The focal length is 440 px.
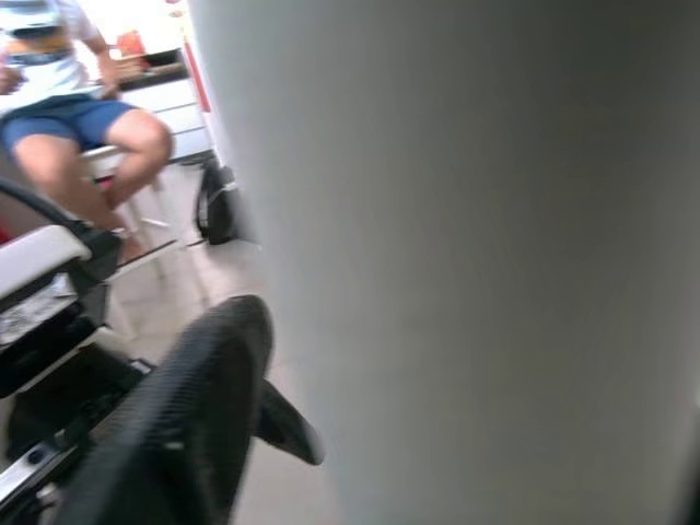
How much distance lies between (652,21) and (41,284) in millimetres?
174

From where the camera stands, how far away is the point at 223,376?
73 millimetres

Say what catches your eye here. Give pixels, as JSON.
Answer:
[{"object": "seated person", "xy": [78, 121]}]

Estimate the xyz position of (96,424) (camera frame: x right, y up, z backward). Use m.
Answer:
(-0.100, -0.066, -0.174)

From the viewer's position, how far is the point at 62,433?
168 mm

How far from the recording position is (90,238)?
148 millimetres

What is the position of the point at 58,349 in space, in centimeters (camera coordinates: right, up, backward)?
(-11.4, -3.6, -17.2)

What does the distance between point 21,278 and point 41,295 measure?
0.033ft

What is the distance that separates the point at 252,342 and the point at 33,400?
14.3cm

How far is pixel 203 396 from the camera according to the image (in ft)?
0.22

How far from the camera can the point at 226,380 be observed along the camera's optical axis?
7.4 cm

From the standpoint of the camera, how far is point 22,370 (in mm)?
165

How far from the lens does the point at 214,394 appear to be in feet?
0.23

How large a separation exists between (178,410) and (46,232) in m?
0.12

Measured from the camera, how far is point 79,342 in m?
0.18
